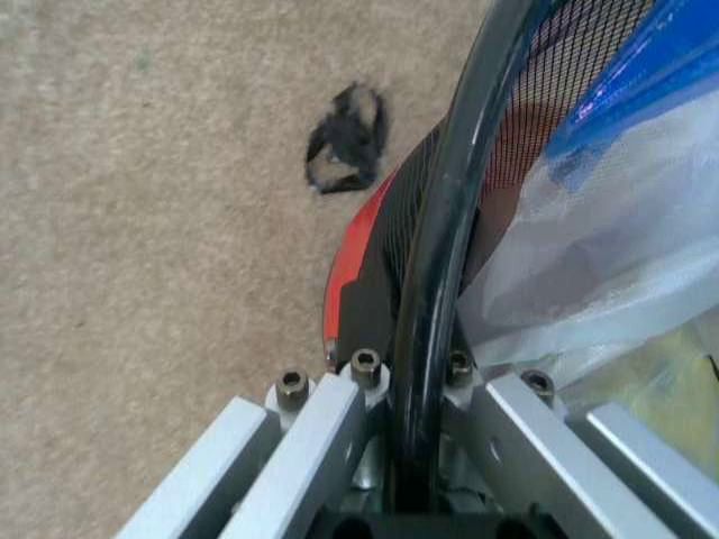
[request] please estimate depth for the surface at (x=49, y=282)
Tell me briefly.
[reply] It's roughly 29.7 cm from the lens.
[request] What is the distance between the surface at (x=35, y=140) and the surface at (x=96, y=410), measured point to point? Tell me briefly.
[reply] Around 17.8 cm.
[request] Please report the distance between the lens and the surface at (x=258, y=116). Tell me briefly.
[reply] About 35.7 cm.
[request] Depth estimate for the surface at (x=20, y=366), please. Tell me briefly.
[reply] I'd say 28.6 cm.
[request] Determine the distance from the surface at (x=20, y=366) to the surface at (x=258, y=116). Tell me briefly.
[reply] It's about 25.2 cm.
